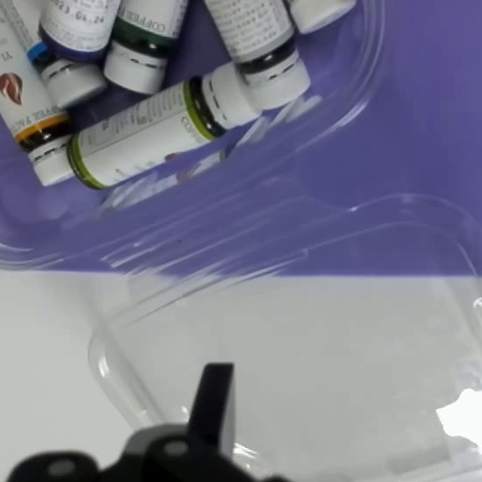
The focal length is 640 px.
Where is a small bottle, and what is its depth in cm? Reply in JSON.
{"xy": [152, 29], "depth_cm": 23.0}
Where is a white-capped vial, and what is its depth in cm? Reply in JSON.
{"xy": [273, 55], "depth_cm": 21.8}
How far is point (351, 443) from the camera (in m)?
0.307
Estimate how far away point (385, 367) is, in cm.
28.7
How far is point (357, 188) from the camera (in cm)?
25.9
